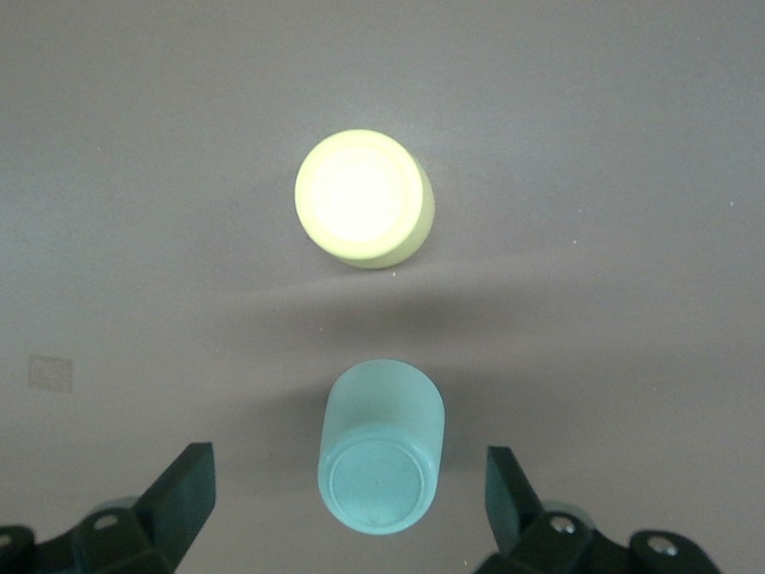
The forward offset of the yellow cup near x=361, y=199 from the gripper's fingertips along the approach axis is 0.047 metres.
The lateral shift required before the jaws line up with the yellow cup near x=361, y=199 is 0.001 metres right.
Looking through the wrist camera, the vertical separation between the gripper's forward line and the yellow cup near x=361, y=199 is 0.094 metres up.
